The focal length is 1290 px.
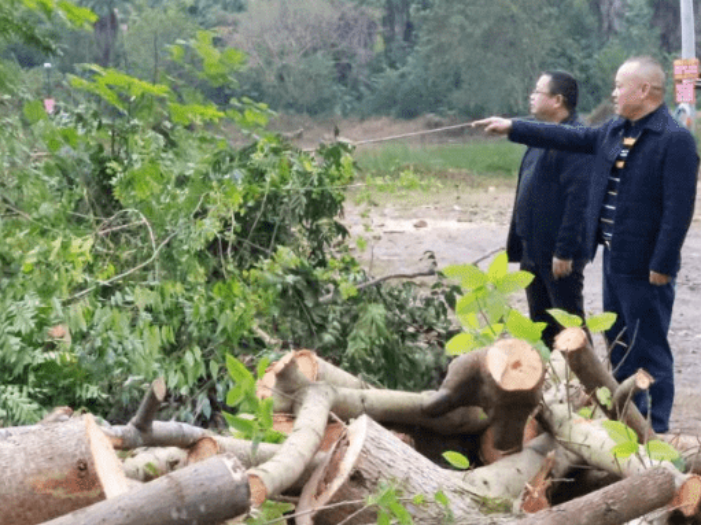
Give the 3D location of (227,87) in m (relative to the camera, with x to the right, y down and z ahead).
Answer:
(-0.68, -0.97, 7.10)

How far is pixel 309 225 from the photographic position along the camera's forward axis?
6.34 m

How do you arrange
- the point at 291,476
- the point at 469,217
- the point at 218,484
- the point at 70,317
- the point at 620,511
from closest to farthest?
the point at 218,484 → the point at 620,511 → the point at 291,476 → the point at 70,317 → the point at 469,217

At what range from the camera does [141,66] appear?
720cm

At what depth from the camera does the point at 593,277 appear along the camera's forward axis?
38.0 feet

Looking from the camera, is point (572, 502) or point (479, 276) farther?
point (479, 276)

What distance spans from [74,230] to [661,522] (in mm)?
3571

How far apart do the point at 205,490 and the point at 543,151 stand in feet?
14.8

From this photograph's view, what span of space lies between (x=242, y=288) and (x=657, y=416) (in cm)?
189

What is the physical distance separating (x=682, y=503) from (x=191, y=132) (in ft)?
13.7

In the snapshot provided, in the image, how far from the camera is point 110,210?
264 inches

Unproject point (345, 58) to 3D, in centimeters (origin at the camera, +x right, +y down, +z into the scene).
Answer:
(-19, -719, 4508)

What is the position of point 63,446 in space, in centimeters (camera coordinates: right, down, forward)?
(-57, 37, 264)

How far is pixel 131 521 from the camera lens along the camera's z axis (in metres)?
2.28

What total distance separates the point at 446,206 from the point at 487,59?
71.6 ft

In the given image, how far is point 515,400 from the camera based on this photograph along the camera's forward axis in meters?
3.99

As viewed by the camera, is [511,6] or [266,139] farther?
[511,6]

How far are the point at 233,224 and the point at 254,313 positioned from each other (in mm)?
508

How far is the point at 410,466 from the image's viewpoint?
3.64 meters

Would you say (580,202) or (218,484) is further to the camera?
(580,202)

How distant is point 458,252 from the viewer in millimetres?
14032

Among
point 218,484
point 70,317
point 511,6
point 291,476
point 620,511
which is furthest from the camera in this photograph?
point 511,6

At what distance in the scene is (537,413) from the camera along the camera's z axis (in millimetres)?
4156
